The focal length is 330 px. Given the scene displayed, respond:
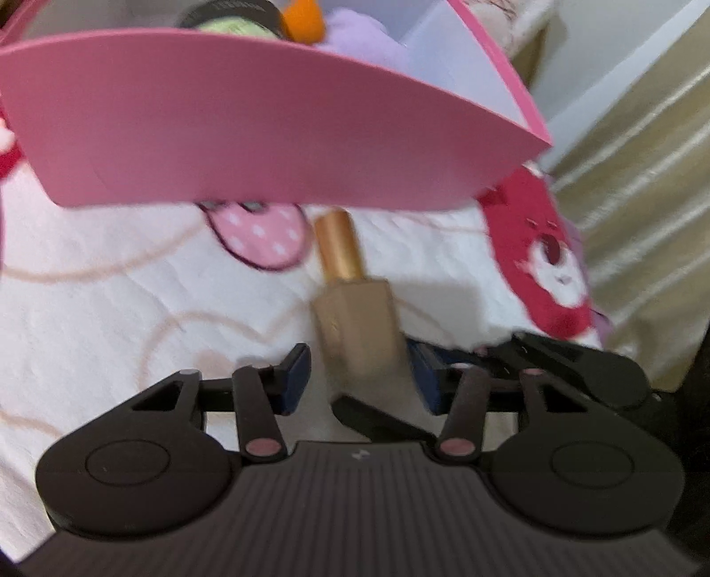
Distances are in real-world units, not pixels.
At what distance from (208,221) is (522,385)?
17.0 centimetres

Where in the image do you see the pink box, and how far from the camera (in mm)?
(266, 132), 123 mm

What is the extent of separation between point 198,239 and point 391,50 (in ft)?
0.67

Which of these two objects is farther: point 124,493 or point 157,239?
point 157,239

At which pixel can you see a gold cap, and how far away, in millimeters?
(339, 244), 179 millimeters

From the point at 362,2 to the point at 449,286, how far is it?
0.888ft

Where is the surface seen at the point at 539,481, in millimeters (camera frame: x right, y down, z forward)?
(34, 37, 47)

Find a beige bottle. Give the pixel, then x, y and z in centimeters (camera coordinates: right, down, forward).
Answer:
[355,328], at (-0.2, 2.0, 15.9)

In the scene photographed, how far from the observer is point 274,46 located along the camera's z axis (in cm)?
8.0

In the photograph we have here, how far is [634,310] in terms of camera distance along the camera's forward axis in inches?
20.49

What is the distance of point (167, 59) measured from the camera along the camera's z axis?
72 mm

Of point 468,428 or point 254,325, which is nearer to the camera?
point 468,428

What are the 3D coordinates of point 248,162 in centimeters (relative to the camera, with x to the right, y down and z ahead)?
(-5.2, -5.9, 14.2)

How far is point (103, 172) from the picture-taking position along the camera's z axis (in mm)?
112

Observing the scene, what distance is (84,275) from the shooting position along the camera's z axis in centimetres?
12.8

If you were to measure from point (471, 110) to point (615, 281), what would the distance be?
0.67 m

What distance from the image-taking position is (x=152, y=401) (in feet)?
0.24

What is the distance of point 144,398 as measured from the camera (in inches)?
2.88

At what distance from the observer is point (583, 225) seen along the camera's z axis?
0.61 m

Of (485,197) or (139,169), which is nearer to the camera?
(139,169)

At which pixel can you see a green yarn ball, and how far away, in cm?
(231, 24), 11.9 cm
